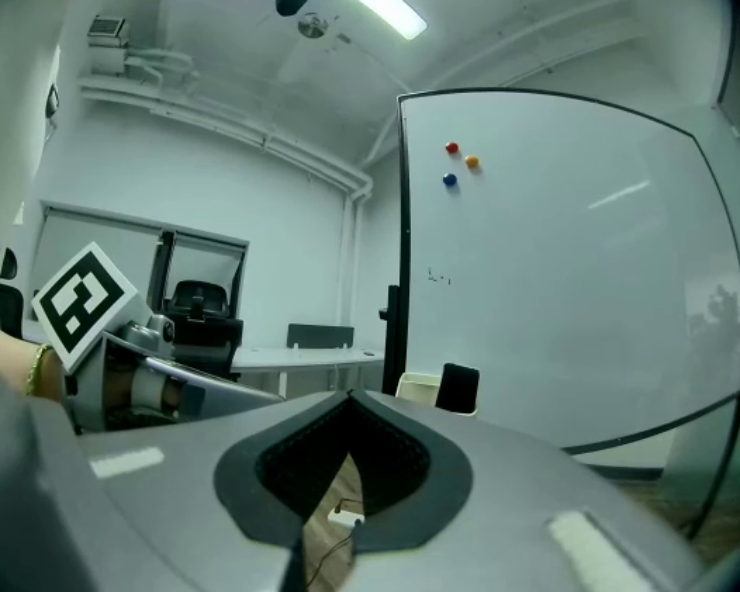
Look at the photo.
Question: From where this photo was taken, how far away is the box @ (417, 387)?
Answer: 0.335 metres

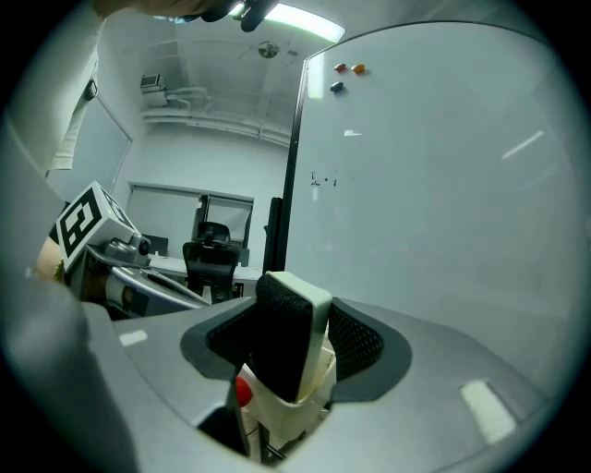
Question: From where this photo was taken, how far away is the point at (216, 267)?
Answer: 1.162 metres

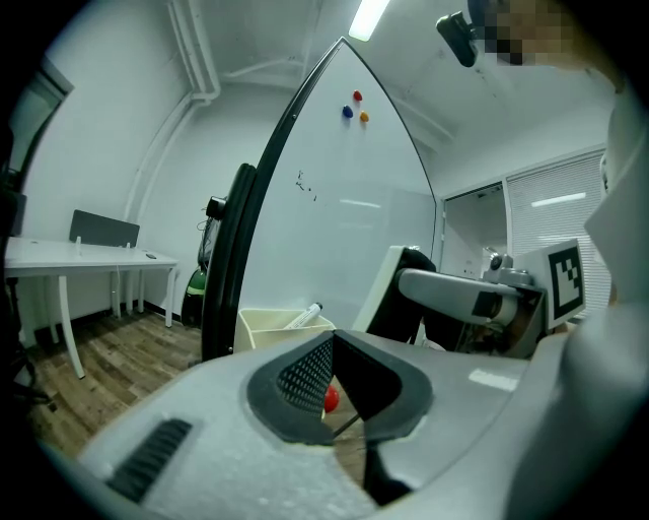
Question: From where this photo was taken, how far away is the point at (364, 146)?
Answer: 0.306 metres

